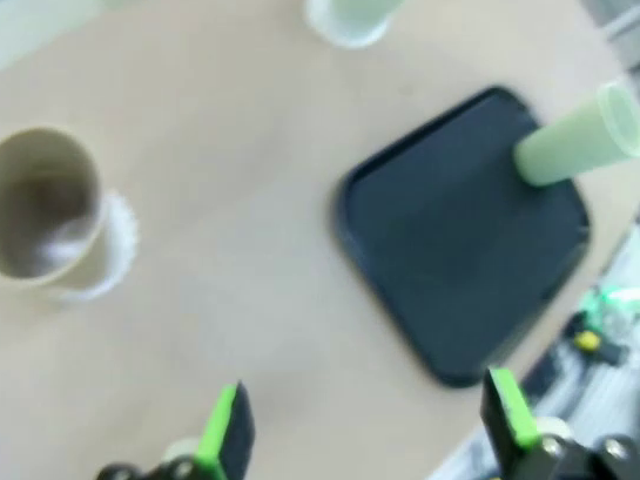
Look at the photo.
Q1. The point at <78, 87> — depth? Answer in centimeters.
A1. Roughly 35.4 centimeters from the viewpoint.

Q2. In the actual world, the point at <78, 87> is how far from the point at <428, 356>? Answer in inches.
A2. Looks like 17.1 inches.

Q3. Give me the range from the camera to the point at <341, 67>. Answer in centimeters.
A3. It's about 44.7 centimeters away.

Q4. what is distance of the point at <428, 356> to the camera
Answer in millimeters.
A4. Maybe 404 millimeters.

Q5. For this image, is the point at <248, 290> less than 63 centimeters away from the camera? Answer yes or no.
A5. yes

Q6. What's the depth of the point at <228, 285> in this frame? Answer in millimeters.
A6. Estimated at 368 millimeters.

